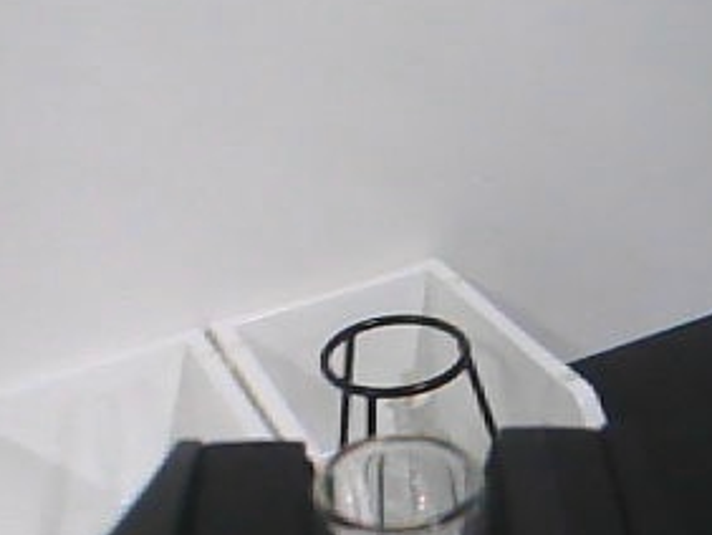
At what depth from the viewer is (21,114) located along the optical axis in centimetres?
65.2

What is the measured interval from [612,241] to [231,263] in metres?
0.27

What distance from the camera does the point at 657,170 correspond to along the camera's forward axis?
84.0 cm

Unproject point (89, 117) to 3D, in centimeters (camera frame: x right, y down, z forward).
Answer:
(-14.2, -8.0, 66.8)

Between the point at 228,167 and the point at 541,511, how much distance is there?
61.4 cm

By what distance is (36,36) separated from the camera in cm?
64.1

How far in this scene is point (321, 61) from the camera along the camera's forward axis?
0.71 metres

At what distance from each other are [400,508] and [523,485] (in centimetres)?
1.2

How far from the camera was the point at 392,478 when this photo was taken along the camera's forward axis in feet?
0.38

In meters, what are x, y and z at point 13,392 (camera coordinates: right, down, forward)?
(-0.188, 0.069, 0.701)

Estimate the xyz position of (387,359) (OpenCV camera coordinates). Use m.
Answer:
(0.018, 0.052, 0.702)

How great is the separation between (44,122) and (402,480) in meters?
0.58

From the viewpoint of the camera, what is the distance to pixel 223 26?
67.9 cm

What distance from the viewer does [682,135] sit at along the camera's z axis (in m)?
0.84

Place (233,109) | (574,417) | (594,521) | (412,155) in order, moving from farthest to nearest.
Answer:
(412,155)
(233,109)
(574,417)
(594,521)

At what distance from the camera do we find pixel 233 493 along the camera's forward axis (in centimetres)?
11.7

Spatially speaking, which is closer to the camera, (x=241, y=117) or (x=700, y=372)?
(x=241, y=117)

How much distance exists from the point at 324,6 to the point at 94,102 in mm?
139

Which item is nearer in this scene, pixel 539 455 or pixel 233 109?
pixel 539 455

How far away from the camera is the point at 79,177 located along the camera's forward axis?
0.68 m

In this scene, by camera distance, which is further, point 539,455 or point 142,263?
point 142,263

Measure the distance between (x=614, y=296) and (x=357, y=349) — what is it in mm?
248

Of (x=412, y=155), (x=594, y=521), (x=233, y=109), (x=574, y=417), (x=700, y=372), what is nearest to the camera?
(x=594, y=521)
